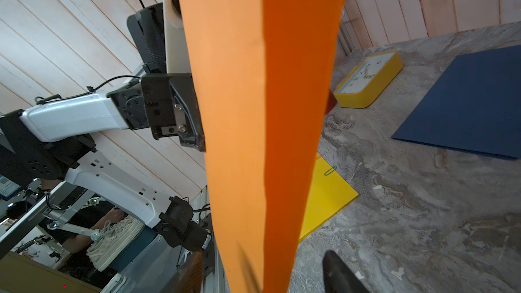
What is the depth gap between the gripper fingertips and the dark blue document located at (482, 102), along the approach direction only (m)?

0.228m

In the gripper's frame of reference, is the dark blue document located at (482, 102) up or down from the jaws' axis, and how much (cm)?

Up: 2.2cm

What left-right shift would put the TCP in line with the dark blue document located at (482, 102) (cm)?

Right: 32.5cm

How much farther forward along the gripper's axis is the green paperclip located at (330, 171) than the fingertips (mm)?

281mm

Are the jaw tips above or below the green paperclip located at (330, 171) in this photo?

Below

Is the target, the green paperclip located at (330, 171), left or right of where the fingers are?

Right

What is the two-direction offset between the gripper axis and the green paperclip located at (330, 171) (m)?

Right: 0.135m; down: 0.123m

